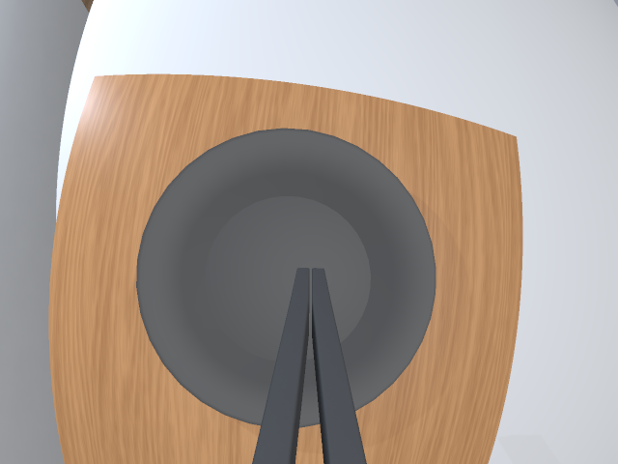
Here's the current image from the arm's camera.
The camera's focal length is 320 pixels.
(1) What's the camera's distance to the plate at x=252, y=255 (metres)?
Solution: 0.221 m
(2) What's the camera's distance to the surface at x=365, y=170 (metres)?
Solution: 0.224 m
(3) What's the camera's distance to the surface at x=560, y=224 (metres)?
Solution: 0.271 m
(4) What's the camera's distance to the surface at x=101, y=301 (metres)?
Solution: 0.205 m
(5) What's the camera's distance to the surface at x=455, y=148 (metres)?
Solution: 0.259 m
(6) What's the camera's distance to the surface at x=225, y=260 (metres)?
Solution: 0.218 m
